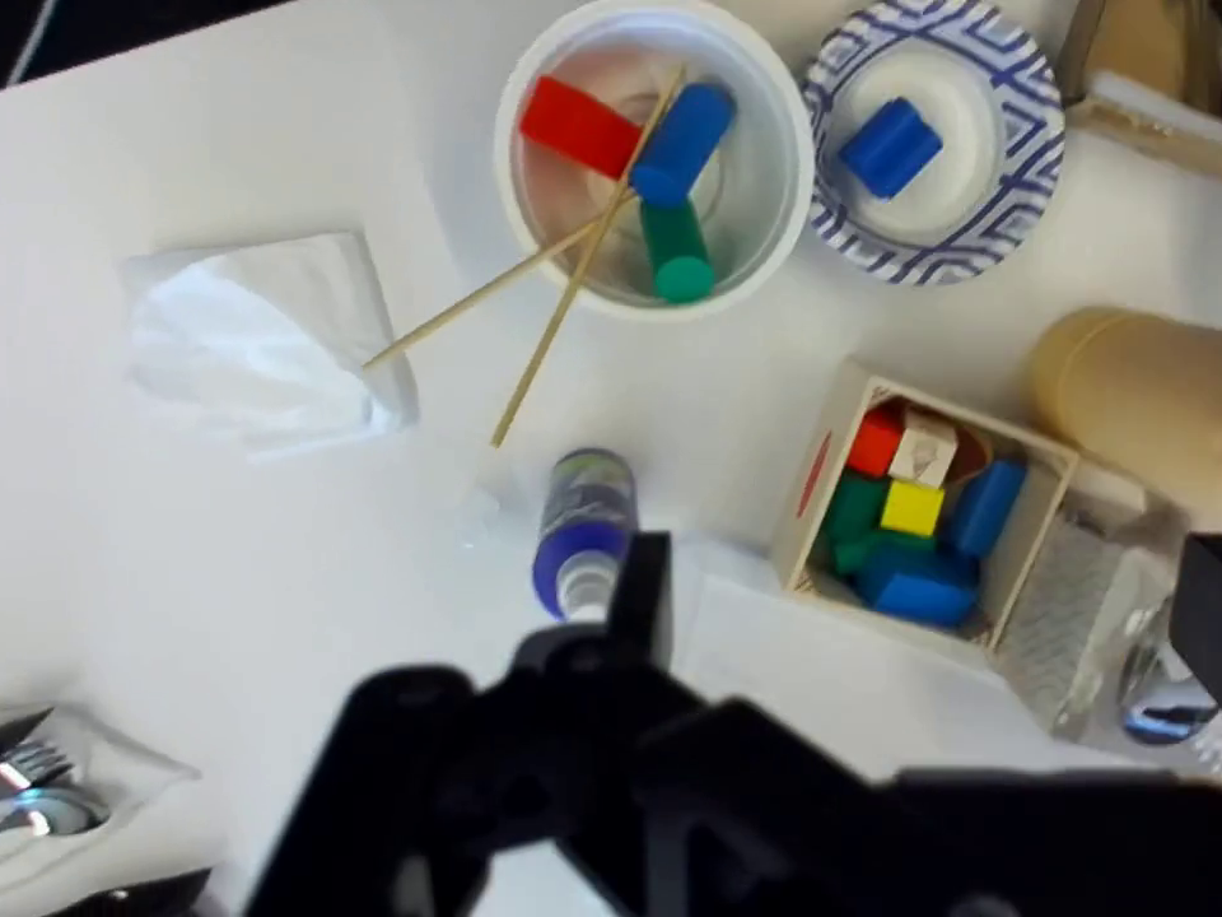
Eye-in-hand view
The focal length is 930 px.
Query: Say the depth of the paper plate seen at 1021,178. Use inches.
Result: Approx. 20.5 inches.
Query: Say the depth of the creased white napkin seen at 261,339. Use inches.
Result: Approx. 19.1 inches.
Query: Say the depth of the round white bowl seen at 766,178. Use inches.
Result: Approx. 19.3 inches.
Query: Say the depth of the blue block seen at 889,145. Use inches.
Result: Approx. 19.6 inches.
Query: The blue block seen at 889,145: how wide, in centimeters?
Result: Approx. 4.5 centimeters.
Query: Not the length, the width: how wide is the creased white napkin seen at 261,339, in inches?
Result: Approx. 5.2 inches.
